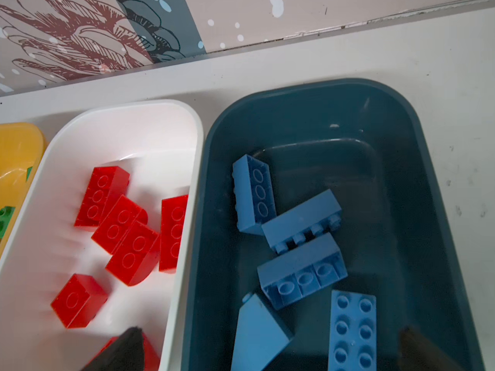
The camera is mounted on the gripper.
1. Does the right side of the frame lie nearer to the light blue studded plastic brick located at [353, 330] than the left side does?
yes
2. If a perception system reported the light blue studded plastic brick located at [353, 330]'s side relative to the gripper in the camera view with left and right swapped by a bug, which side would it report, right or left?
left
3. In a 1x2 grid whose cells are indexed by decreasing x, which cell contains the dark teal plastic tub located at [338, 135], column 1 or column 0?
column 0
